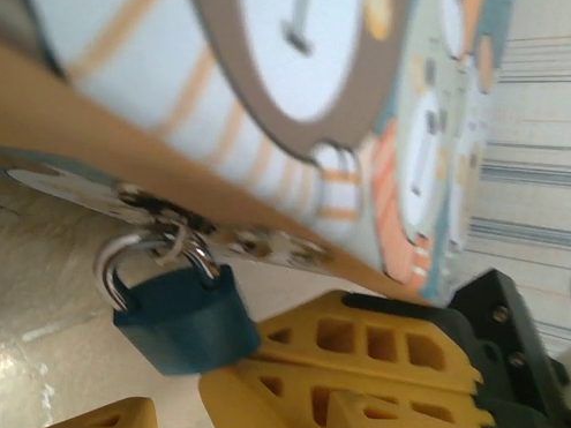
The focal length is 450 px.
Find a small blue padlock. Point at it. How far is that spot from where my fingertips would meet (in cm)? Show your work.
Where the fingertips would meet: pixel (237, 413), depth ~ 9.4 cm
Small blue padlock: pixel (186, 318), depth ~ 8.3 cm
Forward = object depth - fingertip depth = 8.3 - 9.4 = -1.1 cm
Right of the fingertips ~ -1.0 cm
Down from the fingertips ~ -2.1 cm
Straight-line distance = sqrt(forward**2 + right**2 + down**2) = sqrt((-1.1)**2 + (-1.0)**2 + (-2.1)**2) = 2.6 cm
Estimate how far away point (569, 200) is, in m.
0.518
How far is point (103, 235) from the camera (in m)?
0.123
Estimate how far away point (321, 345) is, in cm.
12.0
